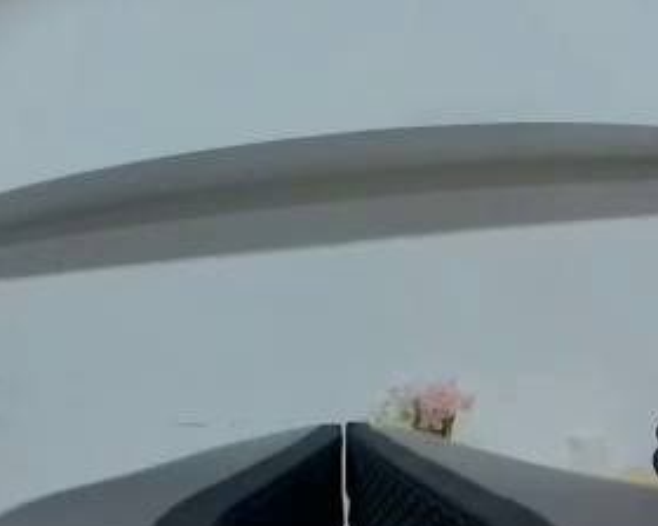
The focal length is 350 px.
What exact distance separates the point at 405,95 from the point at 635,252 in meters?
0.657

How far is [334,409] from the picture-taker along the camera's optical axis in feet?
2.087

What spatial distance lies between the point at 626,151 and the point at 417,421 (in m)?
0.816

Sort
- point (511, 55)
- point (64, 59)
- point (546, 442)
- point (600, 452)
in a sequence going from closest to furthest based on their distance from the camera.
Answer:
1. point (600, 452)
2. point (546, 442)
3. point (511, 55)
4. point (64, 59)

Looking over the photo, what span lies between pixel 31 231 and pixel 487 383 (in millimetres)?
1137

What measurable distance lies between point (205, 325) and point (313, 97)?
1.623 ft

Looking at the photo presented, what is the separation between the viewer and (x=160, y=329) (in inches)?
27.19

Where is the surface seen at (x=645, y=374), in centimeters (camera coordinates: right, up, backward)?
(69.9, -25.3, -61.1)

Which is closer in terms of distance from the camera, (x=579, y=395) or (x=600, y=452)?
(x=600, y=452)

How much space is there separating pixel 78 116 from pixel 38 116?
143 mm

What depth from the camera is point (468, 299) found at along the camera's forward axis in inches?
26.69

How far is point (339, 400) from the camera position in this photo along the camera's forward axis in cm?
64.0

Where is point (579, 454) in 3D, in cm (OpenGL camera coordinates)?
(43.7, -34.0, -50.2)

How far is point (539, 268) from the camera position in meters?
0.687

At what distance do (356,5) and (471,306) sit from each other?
71.5 cm

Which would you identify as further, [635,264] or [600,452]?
[635,264]

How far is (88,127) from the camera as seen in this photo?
2.128 feet

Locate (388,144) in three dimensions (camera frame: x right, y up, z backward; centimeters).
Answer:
(11.4, 22.6, -64.7)

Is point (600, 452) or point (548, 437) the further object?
point (548, 437)

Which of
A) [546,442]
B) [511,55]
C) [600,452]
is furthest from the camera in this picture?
[511,55]

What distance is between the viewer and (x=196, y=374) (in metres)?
0.664

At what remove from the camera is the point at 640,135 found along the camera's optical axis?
2.040 feet

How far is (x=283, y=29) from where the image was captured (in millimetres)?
690
